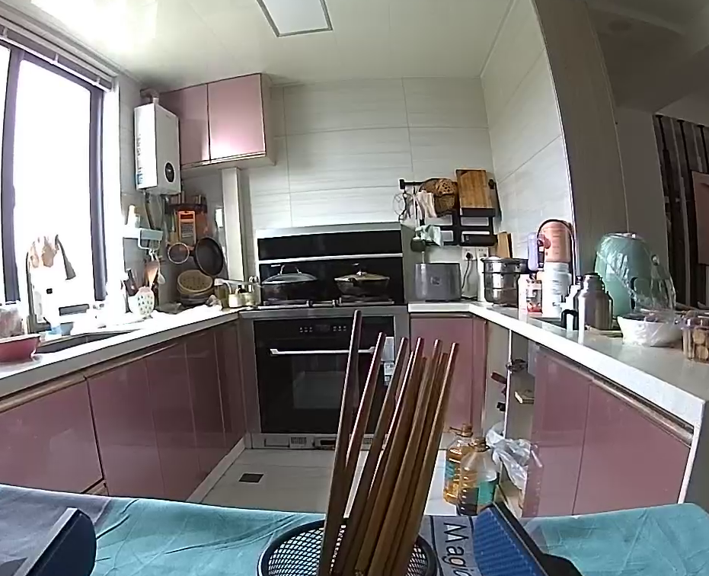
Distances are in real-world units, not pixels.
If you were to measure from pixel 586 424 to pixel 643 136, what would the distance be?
235.3 cm

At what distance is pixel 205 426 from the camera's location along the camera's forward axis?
1.944 meters

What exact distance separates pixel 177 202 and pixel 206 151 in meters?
0.389

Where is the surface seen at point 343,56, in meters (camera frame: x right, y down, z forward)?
(-0.011, -1.453, 2.669)

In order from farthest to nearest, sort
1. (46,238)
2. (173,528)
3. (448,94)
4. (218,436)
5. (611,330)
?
1. (448,94)
2. (218,436)
3. (46,238)
4. (611,330)
5. (173,528)

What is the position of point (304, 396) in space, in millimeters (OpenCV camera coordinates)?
(-266, 589, 2491)

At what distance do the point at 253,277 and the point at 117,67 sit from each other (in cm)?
161.8

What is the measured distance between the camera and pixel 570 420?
1048 millimetres

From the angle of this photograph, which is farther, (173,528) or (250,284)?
(250,284)

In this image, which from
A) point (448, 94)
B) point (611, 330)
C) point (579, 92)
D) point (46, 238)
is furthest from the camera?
point (448, 94)

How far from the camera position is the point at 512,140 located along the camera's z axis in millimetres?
2487

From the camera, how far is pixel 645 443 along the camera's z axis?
0.658 m

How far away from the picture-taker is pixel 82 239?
2.172 m

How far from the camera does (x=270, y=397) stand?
2.502 metres

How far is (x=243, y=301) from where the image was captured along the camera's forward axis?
2.770 metres

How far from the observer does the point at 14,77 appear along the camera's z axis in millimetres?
1571

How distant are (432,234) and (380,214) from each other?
1.184 ft

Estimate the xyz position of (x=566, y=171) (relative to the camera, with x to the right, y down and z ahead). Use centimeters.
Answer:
(87.7, -50.6, 175.4)

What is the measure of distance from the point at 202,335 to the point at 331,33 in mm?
1800

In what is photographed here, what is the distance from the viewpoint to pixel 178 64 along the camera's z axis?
246.9 cm

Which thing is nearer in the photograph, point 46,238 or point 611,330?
point 611,330

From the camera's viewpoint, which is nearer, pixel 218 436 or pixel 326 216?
pixel 218 436

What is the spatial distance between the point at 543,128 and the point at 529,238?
52.1 cm
